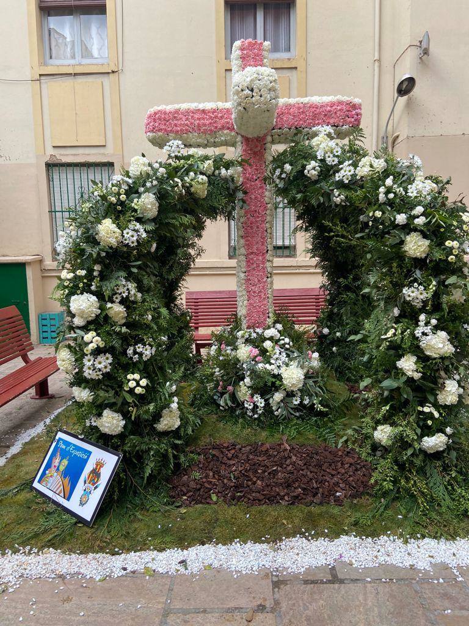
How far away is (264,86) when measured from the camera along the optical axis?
2980 mm

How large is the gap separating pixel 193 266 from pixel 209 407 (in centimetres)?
417

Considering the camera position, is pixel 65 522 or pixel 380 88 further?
pixel 380 88

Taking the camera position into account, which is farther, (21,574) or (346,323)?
(346,323)

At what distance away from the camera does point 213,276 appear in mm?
7375

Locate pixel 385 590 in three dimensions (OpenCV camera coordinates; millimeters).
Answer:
(709, 1300, 2018)

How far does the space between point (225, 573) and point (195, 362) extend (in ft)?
8.72

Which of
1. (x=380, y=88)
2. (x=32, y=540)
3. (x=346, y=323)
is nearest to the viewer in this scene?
(x=32, y=540)

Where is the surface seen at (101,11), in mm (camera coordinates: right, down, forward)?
(-2190, -4960, 7090)

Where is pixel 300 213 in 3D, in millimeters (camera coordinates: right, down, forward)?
(586, -884, 3805)

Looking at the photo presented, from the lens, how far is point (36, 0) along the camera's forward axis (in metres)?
6.95

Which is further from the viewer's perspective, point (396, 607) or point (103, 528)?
point (103, 528)

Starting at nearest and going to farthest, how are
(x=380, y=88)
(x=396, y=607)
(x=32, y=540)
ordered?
1. (x=396, y=607)
2. (x=32, y=540)
3. (x=380, y=88)

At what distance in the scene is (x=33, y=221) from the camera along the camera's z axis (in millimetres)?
7441

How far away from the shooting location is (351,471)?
276 cm

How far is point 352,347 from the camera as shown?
418 centimetres

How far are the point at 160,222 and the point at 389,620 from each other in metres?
2.40

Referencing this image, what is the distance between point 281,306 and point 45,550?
10.6ft

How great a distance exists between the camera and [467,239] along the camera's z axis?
97.4 inches

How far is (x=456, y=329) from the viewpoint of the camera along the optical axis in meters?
2.48

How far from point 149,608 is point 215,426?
140 cm

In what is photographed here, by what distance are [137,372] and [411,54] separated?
20.9 ft

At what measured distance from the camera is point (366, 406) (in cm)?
352
